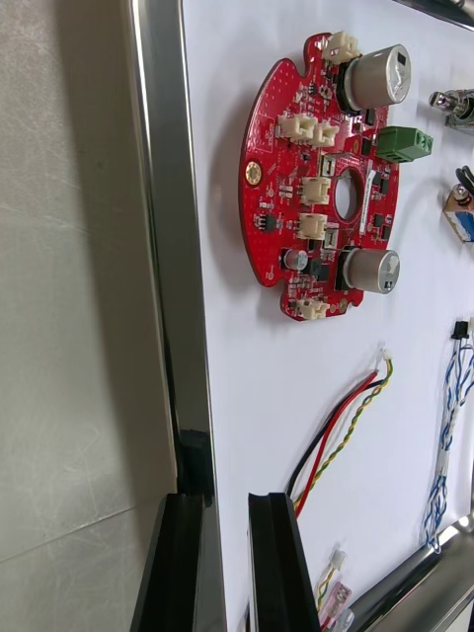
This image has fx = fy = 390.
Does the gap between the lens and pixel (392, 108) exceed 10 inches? No.
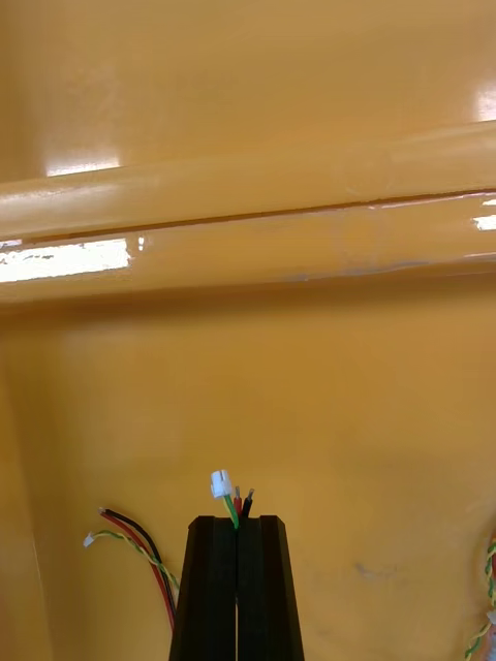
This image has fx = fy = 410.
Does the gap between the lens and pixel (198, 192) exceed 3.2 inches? Yes.
